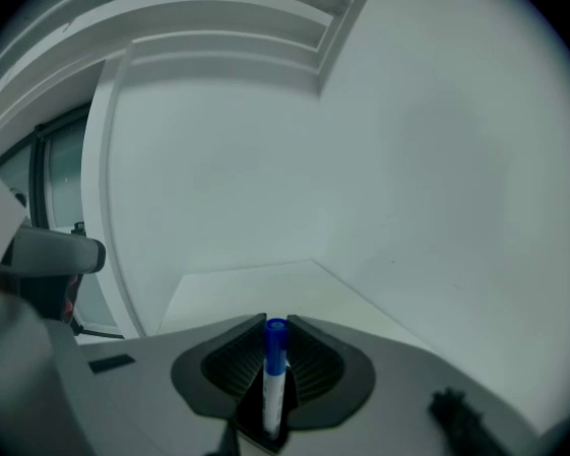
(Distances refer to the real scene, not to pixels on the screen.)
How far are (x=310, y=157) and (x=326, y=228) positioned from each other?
32.8 centimetres

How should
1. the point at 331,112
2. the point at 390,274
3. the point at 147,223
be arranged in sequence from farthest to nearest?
the point at 331,112 > the point at 147,223 > the point at 390,274

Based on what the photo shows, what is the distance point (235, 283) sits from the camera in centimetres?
51.4

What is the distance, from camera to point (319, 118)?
64.9cm

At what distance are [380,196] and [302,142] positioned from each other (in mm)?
425

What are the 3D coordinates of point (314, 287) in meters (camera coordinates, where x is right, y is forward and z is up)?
(0.106, 0.513, -0.211)

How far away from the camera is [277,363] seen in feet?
0.314

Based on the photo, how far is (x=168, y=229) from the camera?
1.683 feet

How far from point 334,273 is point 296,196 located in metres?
0.373

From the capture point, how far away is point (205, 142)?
0.513 metres

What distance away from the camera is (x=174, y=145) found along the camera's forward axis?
1.546ft

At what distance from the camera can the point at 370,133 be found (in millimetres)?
416

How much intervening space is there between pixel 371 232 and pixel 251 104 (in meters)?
0.676

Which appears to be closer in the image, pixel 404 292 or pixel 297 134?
pixel 404 292

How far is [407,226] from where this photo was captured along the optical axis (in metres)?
0.334

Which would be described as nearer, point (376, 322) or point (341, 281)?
point (376, 322)

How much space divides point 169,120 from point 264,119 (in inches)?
15.25

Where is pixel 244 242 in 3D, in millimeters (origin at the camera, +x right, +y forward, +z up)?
(-172, 631, -60)

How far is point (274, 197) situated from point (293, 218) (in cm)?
12.8

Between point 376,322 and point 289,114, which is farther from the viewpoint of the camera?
point 289,114

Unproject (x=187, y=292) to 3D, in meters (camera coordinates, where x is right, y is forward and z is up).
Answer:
(-0.326, 0.430, -0.215)

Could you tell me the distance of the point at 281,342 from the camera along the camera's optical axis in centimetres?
9.3

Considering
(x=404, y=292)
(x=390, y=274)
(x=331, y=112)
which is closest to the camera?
(x=404, y=292)
